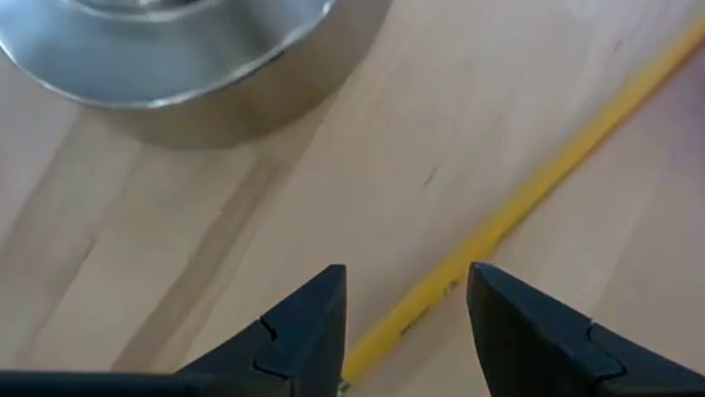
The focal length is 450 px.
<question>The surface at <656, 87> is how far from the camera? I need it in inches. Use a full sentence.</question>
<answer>The estimated depth of the surface at <656, 87> from the camera is 5.1 in.</answer>
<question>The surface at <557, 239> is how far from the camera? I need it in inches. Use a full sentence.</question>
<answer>The estimated depth of the surface at <557, 239> from the camera is 5.0 in.</answer>
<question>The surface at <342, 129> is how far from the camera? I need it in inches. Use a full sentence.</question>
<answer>The estimated depth of the surface at <342, 129> from the camera is 5.6 in.</answer>
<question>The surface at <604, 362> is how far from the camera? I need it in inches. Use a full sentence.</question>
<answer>The estimated depth of the surface at <604, 362> from the camera is 2.4 in.</answer>
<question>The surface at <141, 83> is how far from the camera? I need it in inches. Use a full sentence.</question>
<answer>The estimated depth of the surface at <141, 83> from the camera is 4.7 in.</answer>
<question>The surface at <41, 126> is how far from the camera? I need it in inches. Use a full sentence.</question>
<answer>The estimated depth of the surface at <41, 126> from the camera is 6.2 in.</answer>
